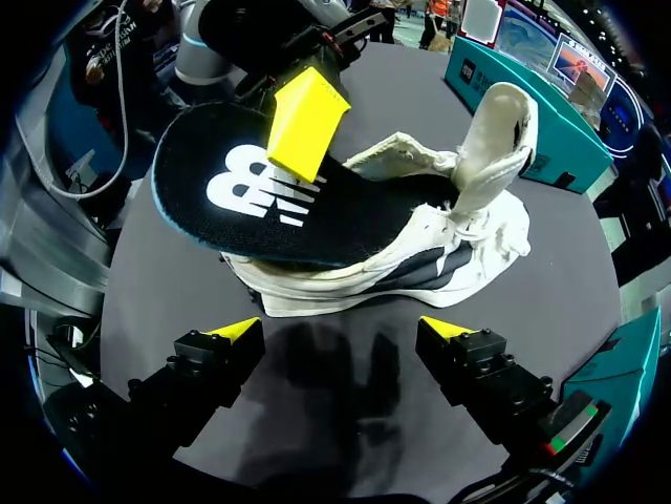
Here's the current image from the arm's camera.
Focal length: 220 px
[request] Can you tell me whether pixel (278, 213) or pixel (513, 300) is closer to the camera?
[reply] Pixel (278, 213) sits closer.
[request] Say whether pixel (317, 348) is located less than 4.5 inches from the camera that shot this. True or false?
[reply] false
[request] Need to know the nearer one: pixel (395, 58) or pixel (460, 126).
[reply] Looks like pixel (460, 126).
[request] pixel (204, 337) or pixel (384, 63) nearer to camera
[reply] Pixel (204, 337), by the look of it.
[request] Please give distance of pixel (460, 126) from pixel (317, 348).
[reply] Around 15.9 inches.
